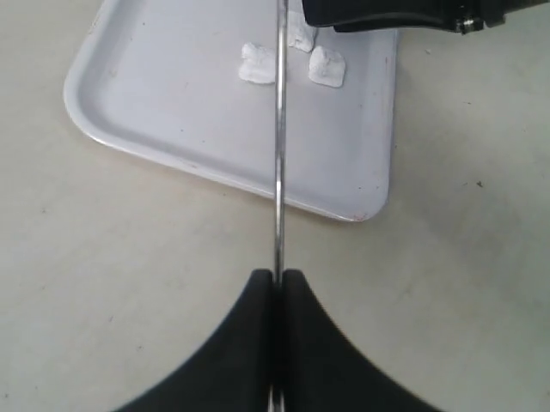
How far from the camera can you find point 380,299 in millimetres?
250

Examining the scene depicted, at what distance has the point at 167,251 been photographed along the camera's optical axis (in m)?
0.214

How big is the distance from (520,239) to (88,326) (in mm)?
289

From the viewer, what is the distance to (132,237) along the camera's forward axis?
0.692ft

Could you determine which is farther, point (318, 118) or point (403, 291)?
point (318, 118)

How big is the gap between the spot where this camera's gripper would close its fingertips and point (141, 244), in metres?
0.114

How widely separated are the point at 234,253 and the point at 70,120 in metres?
0.109

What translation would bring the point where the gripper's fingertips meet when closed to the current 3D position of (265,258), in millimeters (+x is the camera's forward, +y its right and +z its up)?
(112, -6, -8)

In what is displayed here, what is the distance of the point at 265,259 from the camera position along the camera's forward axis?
0.232 metres

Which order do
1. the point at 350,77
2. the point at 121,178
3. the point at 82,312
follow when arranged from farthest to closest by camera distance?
the point at 350,77 → the point at 121,178 → the point at 82,312

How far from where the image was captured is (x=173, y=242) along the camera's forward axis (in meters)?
0.217

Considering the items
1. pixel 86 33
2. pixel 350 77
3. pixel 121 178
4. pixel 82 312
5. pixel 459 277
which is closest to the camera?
pixel 82 312

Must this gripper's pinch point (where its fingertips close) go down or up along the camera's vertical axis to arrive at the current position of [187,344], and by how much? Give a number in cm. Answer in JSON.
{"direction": "down", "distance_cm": 4.3}

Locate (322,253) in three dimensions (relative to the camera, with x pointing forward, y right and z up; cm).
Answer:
(24.6, 2.9, -3.9)

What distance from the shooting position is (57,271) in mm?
194

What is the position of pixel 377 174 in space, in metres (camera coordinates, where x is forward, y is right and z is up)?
(0.275, 0.068, 0.008)

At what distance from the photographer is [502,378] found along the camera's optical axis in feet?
0.858

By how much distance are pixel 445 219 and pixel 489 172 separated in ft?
0.217

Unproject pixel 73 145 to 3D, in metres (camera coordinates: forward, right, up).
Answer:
(0.216, -0.102, 0.021)

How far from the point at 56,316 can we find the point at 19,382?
2.8 centimetres

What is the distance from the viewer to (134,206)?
21.6 centimetres

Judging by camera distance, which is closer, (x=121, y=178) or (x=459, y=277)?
(x=121, y=178)

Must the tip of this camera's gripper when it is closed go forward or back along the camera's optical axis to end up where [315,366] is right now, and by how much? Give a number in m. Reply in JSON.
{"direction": "back", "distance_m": 0.048}

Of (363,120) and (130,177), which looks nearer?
(130,177)

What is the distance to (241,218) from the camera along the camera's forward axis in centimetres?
23.6

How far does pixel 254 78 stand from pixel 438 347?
0.199 m

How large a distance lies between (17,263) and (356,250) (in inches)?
6.93
